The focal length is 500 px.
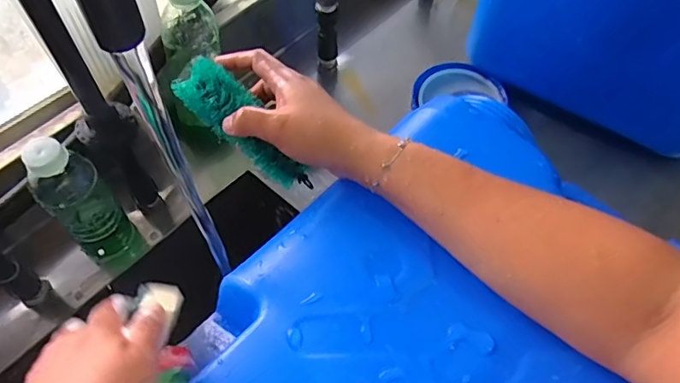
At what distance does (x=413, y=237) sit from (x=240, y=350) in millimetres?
145

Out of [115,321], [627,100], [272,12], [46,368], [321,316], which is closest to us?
[46,368]

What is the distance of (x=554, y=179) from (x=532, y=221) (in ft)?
0.412

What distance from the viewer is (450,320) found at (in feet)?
1.133

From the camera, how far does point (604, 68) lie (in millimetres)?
581

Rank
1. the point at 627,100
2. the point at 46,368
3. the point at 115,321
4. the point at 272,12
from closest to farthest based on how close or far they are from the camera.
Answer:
the point at 46,368 < the point at 115,321 < the point at 627,100 < the point at 272,12

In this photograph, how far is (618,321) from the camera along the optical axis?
0.293 metres

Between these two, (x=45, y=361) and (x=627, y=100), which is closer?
(x=45, y=361)

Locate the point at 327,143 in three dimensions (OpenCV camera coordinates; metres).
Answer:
(-0.009, -0.035, 0.361)

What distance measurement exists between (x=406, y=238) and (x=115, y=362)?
0.675ft

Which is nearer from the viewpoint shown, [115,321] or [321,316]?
[115,321]

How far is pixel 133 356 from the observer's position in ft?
0.914

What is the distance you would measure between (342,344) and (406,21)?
0.675m

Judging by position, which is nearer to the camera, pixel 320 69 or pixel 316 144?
pixel 316 144

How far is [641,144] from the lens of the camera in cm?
62.2

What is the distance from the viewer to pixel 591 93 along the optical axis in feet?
2.002

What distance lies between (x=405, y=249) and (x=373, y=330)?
0.065 m

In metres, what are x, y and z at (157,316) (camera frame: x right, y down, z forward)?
(-0.117, 0.081, 0.324)

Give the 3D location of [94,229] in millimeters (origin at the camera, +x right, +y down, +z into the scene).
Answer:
(-246, 38, 505)

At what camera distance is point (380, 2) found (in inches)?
33.24

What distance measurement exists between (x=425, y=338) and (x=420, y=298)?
2.7cm

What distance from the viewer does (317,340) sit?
1.094ft

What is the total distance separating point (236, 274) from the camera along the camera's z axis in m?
0.378
